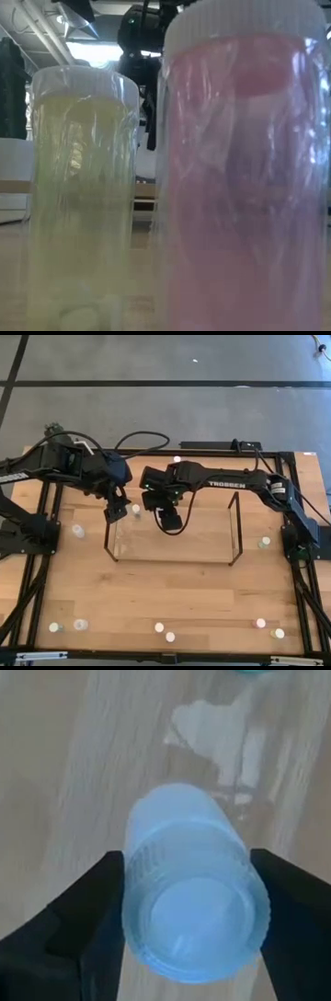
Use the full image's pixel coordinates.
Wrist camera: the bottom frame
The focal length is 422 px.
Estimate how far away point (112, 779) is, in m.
0.163
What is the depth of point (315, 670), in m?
0.161
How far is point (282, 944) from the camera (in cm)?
8.6
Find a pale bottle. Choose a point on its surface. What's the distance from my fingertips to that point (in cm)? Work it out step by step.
Where the fingertips would meet: pixel (190, 871), depth ≈ 10.9 cm
Pale bottle: pixel (192, 895), depth ≈ 8.4 cm
Ahead = object depth − fingertip depth = 8.4 − 10.9 = -2.5 cm
Right of the fingertips ≈ -0.2 cm
Down from the fingertips ≈ 0.0 cm
Total distance = √(ahead² + right² + down²) = √((-2.5)² + (-0.2)² + 0.0²) = 2.5 cm
